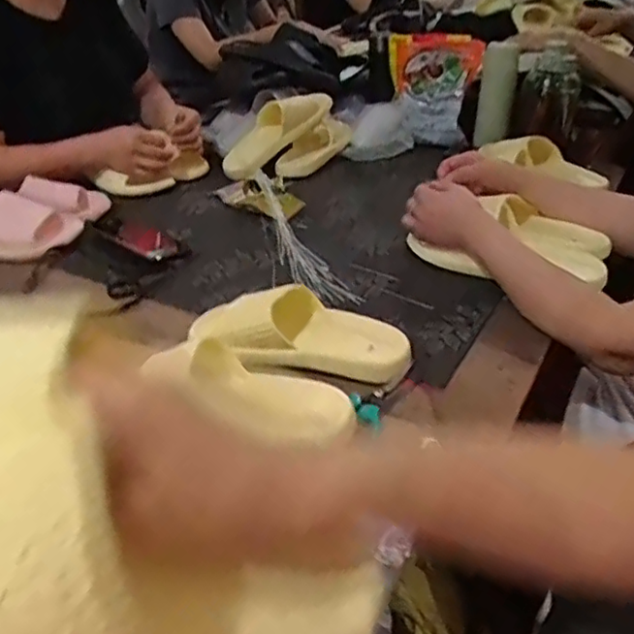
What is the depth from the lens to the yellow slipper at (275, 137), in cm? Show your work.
Edges: (224, 174), (323, 93)
Actual size parallel to the image plane ≈ 23.8 cm
Size in pixels = √((323 − 224)² + (174 − 93)²) = 128 px
Focal length ≈ 650 px
Depth = focal length × actual size / size in pixels = 650 × 23.8 / 128 = 120.9 cm
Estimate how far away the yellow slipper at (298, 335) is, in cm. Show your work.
Edges: (194, 322), (411, 355)
Actual size parallel to the image plane ≈ 24.1 cm
Size in pixels = √((411 − 194)² + (355 − 322)²) = 219 px
Depth = focal length × actual size / size in pixels = 650 × 24.1 / 219 = 71.5 cm
